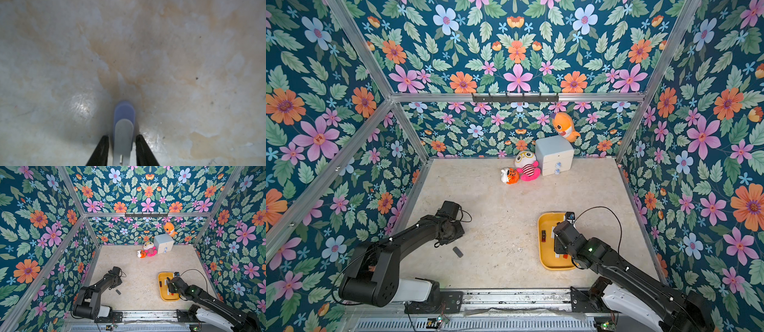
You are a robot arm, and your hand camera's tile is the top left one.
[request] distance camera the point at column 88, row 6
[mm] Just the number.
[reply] 73
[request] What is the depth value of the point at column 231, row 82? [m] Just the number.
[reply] 0.099
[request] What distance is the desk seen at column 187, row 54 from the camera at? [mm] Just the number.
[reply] 89
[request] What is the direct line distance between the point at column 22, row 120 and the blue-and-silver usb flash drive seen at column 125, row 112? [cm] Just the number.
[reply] 9.1
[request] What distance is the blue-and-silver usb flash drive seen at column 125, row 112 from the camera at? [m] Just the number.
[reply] 0.083
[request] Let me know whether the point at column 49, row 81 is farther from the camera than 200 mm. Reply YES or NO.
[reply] NO
